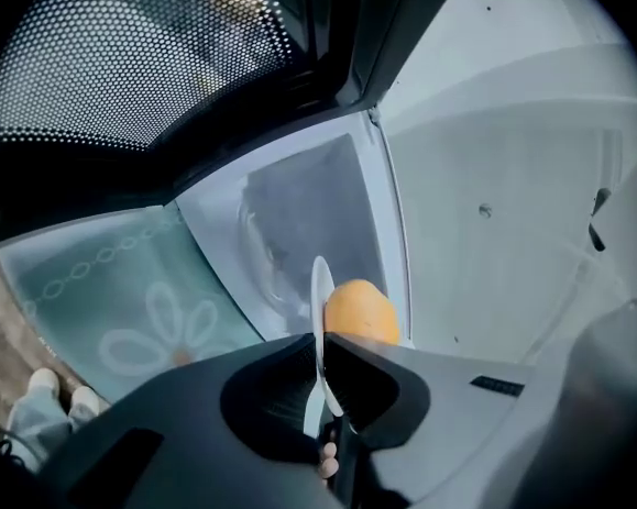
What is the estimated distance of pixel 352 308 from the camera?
113 millimetres

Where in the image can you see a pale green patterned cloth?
(127,308)

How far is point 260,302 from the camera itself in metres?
0.23

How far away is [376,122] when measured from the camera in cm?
12.6

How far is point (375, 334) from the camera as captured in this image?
0.11 meters

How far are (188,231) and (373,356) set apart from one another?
24.1 cm

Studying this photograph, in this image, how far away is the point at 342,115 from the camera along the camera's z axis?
0.12 meters

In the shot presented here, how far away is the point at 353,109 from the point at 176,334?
0.27m

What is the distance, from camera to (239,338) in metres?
0.22

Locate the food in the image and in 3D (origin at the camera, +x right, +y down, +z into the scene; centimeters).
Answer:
(362, 312), at (3.1, 4.1, 11.2)

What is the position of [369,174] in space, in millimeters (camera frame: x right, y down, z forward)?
(49, -78, 148)

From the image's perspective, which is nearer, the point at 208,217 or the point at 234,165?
the point at 234,165

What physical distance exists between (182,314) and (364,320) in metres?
0.18

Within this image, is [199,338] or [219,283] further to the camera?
[219,283]

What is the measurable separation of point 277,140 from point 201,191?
97mm

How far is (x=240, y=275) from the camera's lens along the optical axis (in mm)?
205

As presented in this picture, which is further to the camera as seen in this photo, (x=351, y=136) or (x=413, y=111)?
(x=413, y=111)

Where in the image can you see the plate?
[318,289]

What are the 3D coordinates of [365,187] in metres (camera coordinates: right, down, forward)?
(0.047, -0.067, 0.155)

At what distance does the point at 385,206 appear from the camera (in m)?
0.16
